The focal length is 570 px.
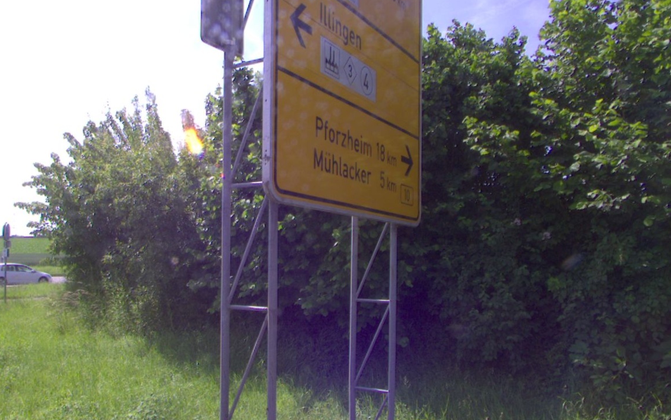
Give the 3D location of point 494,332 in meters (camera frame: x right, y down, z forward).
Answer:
(1.89, 1.44, 7.11)

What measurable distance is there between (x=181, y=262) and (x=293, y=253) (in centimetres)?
431

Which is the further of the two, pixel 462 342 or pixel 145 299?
pixel 145 299

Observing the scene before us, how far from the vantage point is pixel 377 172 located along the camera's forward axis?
198 inches

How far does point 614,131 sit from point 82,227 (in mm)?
11862

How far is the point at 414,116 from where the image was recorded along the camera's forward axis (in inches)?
231

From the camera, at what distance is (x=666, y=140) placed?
286 inches

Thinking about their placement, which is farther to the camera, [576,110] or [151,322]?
[151,322]

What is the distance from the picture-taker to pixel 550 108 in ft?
23.6

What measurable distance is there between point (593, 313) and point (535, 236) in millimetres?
1130

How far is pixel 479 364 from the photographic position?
7.37 meters

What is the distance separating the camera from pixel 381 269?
766 cm

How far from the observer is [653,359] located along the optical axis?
662 centimetres

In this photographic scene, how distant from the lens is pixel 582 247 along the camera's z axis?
25.8 feet

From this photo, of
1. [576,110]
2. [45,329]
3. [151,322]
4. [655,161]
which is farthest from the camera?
[45,329]

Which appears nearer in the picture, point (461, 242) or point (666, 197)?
point (666, 197)

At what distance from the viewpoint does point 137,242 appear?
13.0 metres

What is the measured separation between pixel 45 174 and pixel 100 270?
348 cm

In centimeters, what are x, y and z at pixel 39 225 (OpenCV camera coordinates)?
(-765, 35, 1398)

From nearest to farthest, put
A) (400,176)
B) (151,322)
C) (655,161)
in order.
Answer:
1. (400,176)
2. (655,161)
3. (151,322)

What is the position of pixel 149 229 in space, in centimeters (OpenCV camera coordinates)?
(-391, 38, 1161)

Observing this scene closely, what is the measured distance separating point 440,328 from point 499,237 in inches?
56.9

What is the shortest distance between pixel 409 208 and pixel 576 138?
3.08 meters
